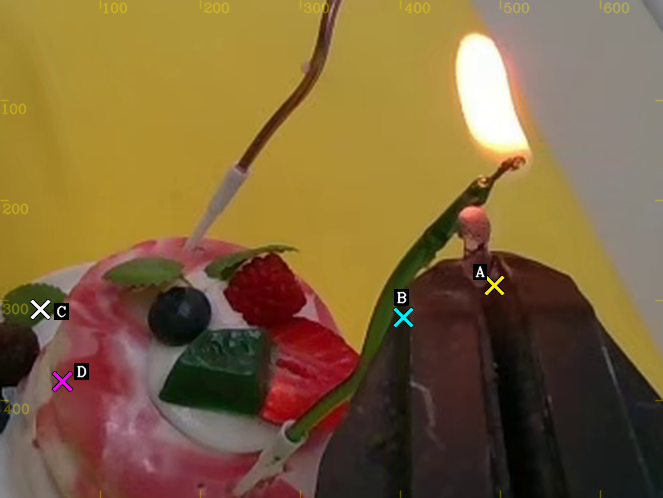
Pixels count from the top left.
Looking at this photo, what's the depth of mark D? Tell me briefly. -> Roughly 19 cm.
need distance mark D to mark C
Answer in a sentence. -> My estimate is 5 cm.
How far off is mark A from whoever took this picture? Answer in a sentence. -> It's roughly 8 cm from the lens.
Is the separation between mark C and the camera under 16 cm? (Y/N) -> N.
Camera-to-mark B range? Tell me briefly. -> 8 cm, roughly.
